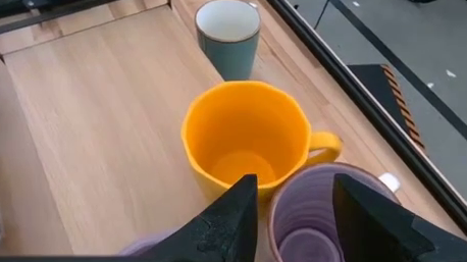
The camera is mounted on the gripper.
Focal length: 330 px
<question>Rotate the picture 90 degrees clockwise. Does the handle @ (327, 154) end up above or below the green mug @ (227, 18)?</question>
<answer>below</answer>
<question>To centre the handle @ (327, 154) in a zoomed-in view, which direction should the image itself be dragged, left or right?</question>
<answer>left</answer>
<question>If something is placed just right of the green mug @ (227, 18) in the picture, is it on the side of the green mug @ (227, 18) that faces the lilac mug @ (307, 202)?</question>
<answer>yes</answer>
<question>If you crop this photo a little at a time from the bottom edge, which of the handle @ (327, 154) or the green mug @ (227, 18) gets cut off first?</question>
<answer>the handle</answer>
